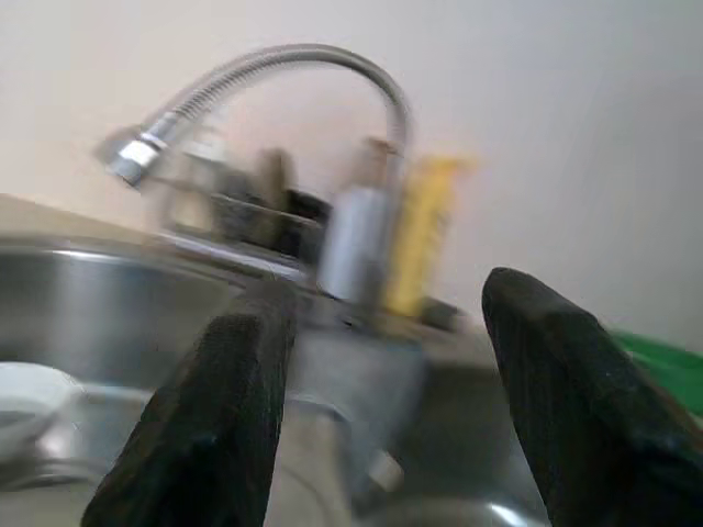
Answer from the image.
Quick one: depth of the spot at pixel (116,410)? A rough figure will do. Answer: 18 inches
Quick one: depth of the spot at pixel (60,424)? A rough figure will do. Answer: 17 inches
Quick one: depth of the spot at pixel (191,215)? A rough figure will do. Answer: 21 inches
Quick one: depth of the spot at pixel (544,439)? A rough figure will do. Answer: 3 inches
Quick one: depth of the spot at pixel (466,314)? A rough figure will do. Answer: 20 inches
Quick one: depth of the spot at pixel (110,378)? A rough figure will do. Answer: 19 inches
